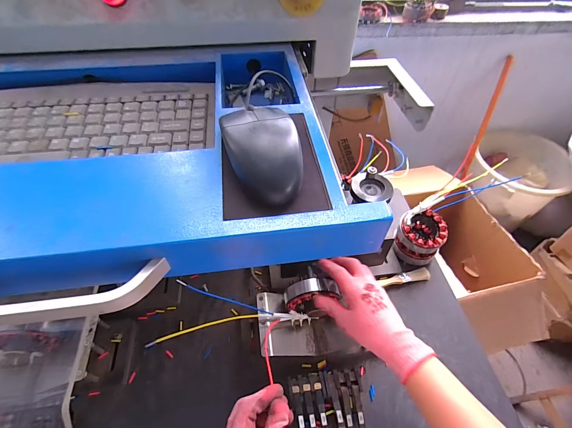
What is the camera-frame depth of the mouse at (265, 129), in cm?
24.6
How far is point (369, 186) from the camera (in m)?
0.43
